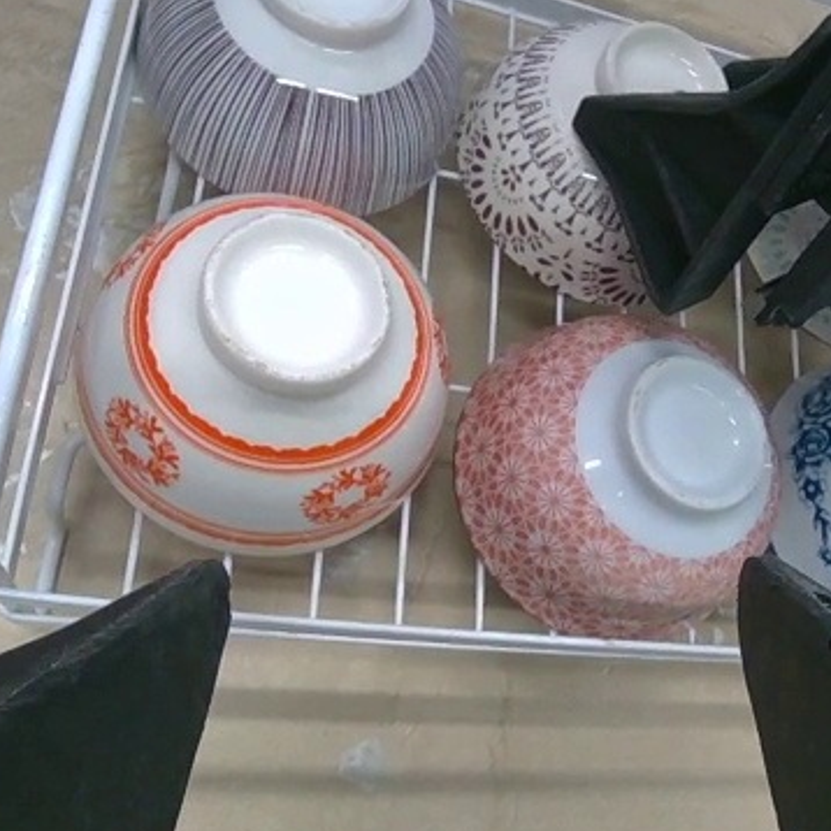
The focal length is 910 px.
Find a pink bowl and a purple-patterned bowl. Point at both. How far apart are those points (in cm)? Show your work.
Pink bowl: pixel (616, 463), depth: about 26.5 cm
Purple-patterned bowl: pixel (300, 59), depth: about 27.0 cm
Difference across the image: about 15.3 cm
Depth difference = 27.0 - 26.5 = 0.5 cm
Distance = sqrt(difference across the image^2 + depth difference^2) = sqrt(15.3^2 + 0.5^2) = 15.3 cm
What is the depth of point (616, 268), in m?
0.325
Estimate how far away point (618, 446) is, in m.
0.266
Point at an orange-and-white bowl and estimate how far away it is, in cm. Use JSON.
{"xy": [265, 353], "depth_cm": 22.7}
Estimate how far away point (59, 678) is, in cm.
9.4
